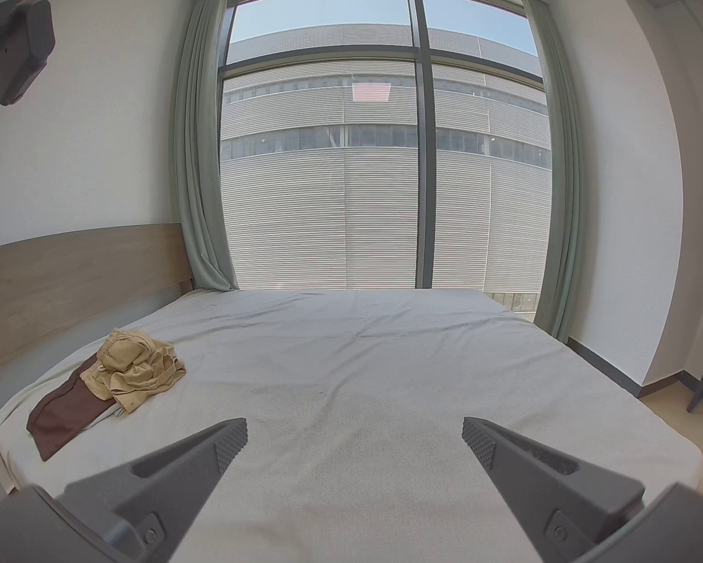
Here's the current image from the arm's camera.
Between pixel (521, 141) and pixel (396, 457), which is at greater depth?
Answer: pixel (521, 141)
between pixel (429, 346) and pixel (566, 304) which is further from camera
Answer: pixel (566, 304)
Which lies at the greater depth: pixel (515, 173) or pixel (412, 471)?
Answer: pixel (515, 173)
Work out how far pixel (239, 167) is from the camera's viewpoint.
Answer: ~4.7ft
